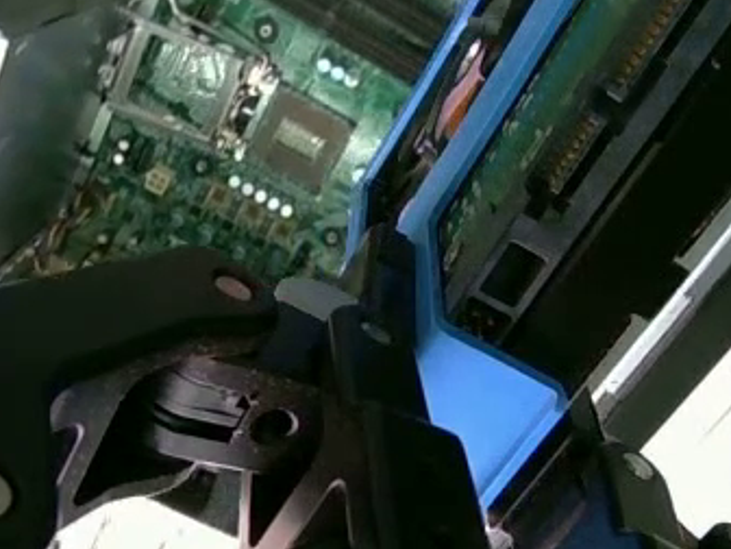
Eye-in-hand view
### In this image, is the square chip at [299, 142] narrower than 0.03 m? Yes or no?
No.

